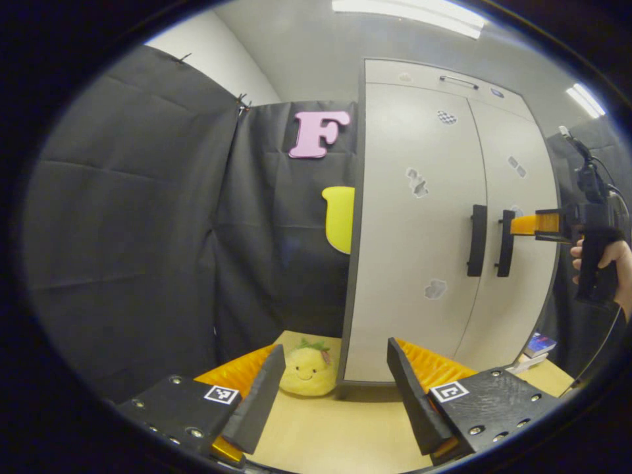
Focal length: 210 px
Q: How long would a straight line from the point at <417, 326> to the point at <262, 212> be (centimetres)? Use a full sentence.
A: The segment joining the point at <417, 326> and the point at <262, 212> has a length of 86.7 cm.
Q: depth of the point at <238, 327>
Answer in centimetres. Use a full sentence.
A: The z-distance from the camera to the point at <238, 327> is 99.0 cm.
Q: What's the z-distance of the point at <413, 274> from the camera (centimetres)? Use a full sentence.
A: In this image, the depth of the point at <413, 274> is roughly 37.1 cm.
Q: The point at <329, 272> and the point at <434, 239>: which one is nearer to the camera? Use a full sentence.
A: For the point at <329, 272> versus the point at <434, 239>, closer to the camera is the point at <434, 239>.
